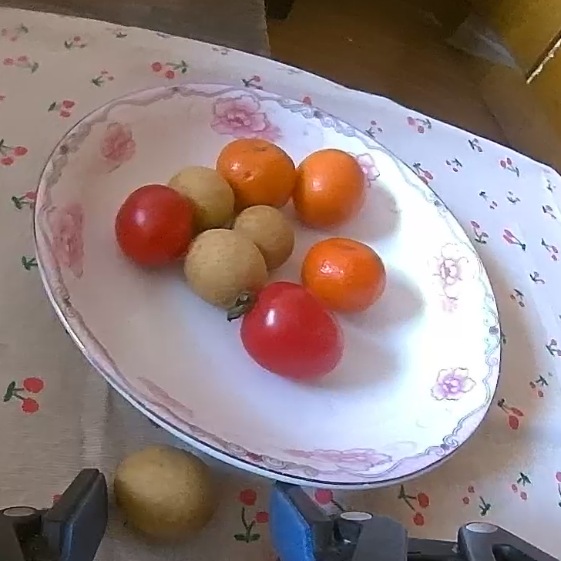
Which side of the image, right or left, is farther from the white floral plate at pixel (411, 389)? Left.
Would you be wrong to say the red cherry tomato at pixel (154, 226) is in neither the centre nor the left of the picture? Yes.
